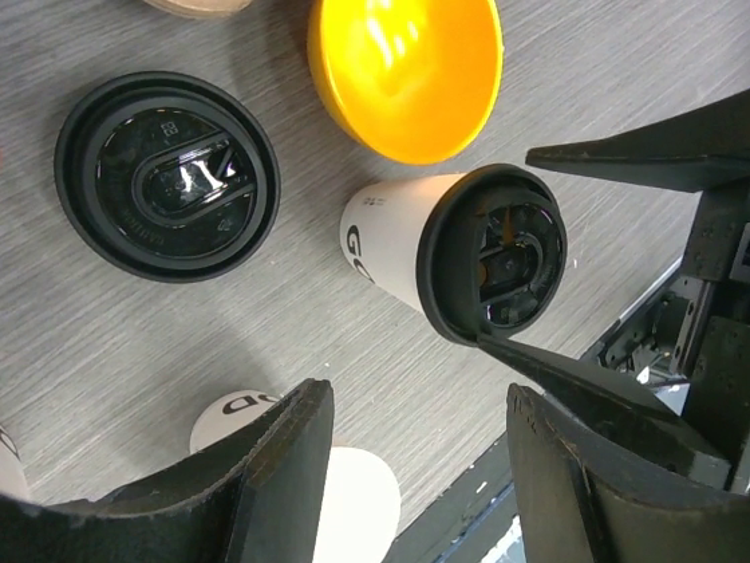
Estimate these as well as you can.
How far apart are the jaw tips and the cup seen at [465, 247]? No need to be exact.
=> 10 cm
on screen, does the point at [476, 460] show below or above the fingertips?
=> below
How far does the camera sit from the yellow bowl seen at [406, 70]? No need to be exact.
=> 30 cm
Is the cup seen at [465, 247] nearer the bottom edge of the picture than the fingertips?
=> no
